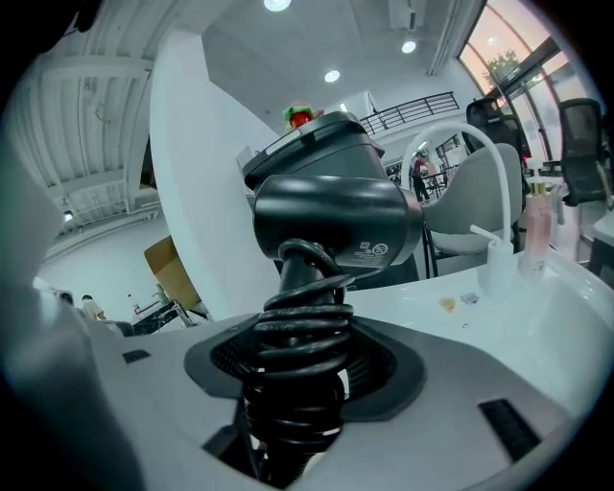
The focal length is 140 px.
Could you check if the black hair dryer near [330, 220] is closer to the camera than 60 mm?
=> no
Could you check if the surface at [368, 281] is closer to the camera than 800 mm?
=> yes
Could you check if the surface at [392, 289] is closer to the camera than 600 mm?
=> yes
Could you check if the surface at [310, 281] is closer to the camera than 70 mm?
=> no
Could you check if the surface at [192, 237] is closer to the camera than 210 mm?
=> no
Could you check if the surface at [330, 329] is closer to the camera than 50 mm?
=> no
